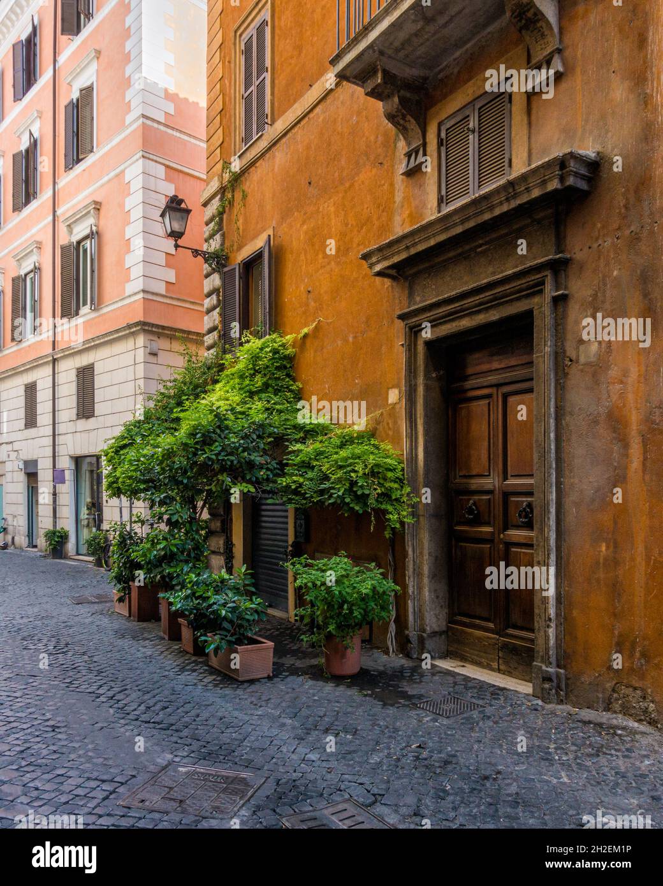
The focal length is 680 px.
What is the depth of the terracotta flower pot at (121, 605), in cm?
1007.8
